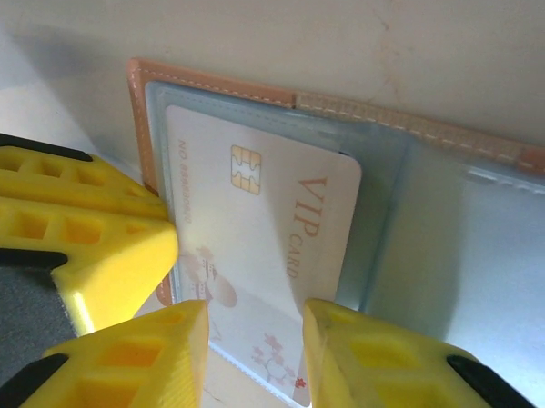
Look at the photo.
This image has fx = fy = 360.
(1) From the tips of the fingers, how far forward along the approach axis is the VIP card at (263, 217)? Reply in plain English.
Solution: Around 1.2 cm forward.
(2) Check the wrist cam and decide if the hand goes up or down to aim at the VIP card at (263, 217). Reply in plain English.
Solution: Move the hand up.
